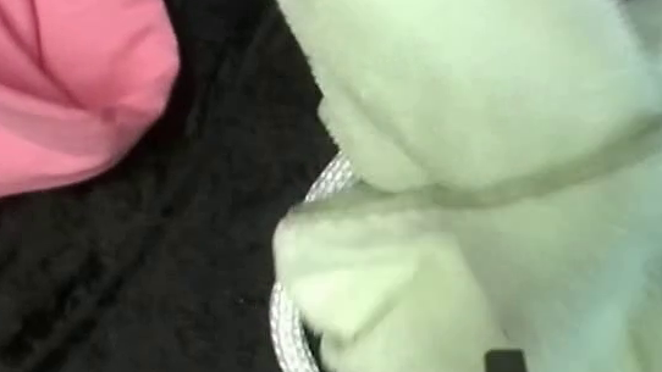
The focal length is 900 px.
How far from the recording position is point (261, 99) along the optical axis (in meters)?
0.361

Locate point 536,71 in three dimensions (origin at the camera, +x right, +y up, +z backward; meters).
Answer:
(0.039, 0.022, -0.170)

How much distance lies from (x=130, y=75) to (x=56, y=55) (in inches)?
0.98

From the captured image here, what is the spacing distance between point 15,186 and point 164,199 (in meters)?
0.054

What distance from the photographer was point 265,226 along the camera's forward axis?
0.364 meters

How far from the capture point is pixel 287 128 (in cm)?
36.2

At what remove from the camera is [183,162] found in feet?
1.201

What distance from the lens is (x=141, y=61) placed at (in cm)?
34.2

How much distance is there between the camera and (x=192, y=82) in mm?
363

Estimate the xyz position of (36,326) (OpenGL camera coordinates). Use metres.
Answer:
(-0.118, -0.058, -0.378)

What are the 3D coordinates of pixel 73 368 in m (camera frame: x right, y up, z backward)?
(-0.104, -0.076, -0.378)

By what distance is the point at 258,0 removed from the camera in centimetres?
35.7

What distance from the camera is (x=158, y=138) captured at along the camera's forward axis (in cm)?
36.6

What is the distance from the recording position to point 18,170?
33.2 cm

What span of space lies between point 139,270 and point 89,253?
20 mm

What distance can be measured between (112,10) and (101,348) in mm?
134
